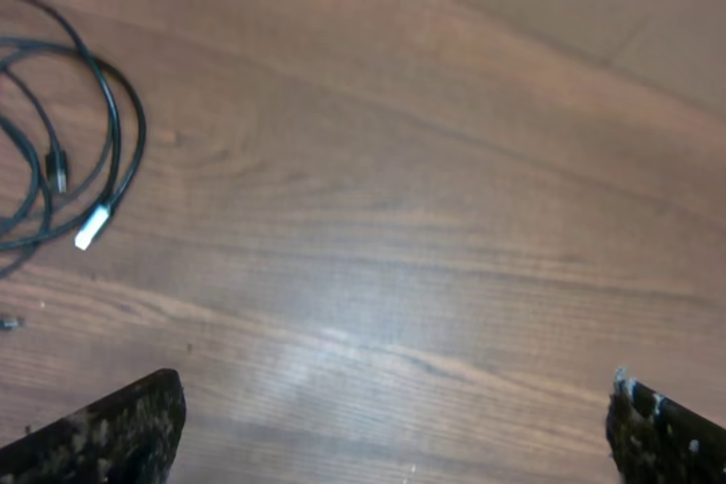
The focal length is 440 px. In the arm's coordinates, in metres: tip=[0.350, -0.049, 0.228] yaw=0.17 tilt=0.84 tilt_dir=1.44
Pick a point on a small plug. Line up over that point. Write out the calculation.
Small plug: pixel (55, 159)
Where the gripper would land: (292, 393)
Error right in the image ≈ -0.172 m
Error up in the image ≈ 0.147 m
Image right, in the arm's axes = (cos(yaw), sin(yaw)) = (cos(0.17), sin(0.17)) = (0.986, 0.169)
Image up, in the arm's axes = (-sin(yaw), cos(yaw)) = (-0.169, 0.986)
Move = error right × image right + error up × image up = -0.172 × (0.986, 0.169) + 0.147 × (-0.169, 0.986) = (-0.194, 0.116) m
Goal = tip + move = (0.350, -0.049) + (-0.194, 0.116) = (0.156, 0.067) m
Length of the move = √((-0.194)² + 0.116²) = 0.226 m
Already lined up (within 0.02 m)? 0.226 ≥ 0.02, so no
